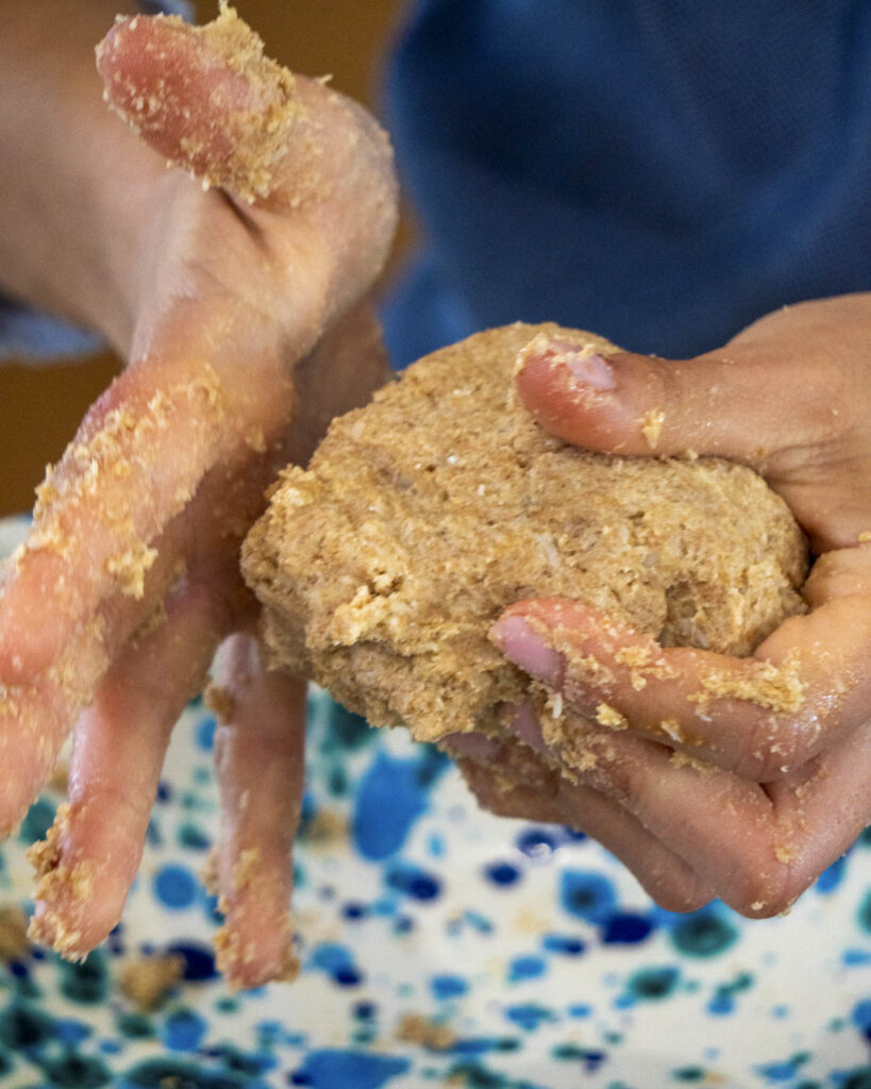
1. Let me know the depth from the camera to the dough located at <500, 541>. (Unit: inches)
About 11.8 in
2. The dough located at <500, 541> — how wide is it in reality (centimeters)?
About 10.5 cm
